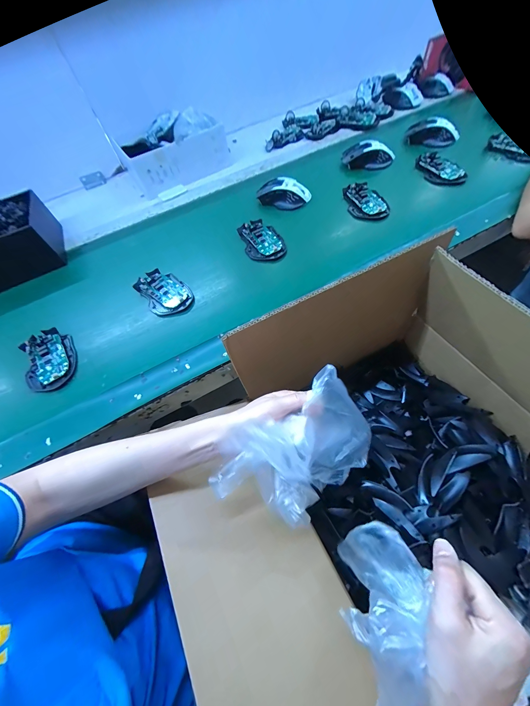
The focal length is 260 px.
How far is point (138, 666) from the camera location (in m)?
0.269

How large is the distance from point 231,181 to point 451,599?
75.5 centimetres

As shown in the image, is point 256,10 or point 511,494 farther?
point 256,10

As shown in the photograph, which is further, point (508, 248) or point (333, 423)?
point (508, 248)

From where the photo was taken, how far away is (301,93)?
1.095m

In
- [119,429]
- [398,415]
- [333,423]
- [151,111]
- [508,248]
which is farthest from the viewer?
[508,248]

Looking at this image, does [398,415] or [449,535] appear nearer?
[449,535]

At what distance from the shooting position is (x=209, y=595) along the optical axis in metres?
0.268

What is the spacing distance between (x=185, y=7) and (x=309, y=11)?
0.732 metres

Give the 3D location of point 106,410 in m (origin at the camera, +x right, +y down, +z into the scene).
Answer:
(-0.216, 0.079, 0.349)

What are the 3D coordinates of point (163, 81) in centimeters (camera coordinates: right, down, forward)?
(-20.4, -54.5, 51.3)

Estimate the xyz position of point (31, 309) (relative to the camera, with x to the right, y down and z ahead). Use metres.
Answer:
(-0.482, -0.090, 0.528)

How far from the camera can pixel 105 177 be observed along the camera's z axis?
0.756 meters

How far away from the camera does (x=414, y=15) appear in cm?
115.0

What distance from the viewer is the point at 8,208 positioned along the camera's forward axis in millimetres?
546

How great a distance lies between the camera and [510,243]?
2.086 ft

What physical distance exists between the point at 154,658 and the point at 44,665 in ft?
0.545

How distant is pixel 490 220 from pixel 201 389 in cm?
57.1

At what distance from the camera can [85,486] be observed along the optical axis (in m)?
0.264

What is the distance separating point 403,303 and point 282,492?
0.375 metres

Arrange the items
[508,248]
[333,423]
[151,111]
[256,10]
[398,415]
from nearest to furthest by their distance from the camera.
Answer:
[333,423] → [398,415] → [151,111] → [508,248] → [256,10]

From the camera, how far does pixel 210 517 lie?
12.28 inches

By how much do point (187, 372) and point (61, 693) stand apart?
0.911ft
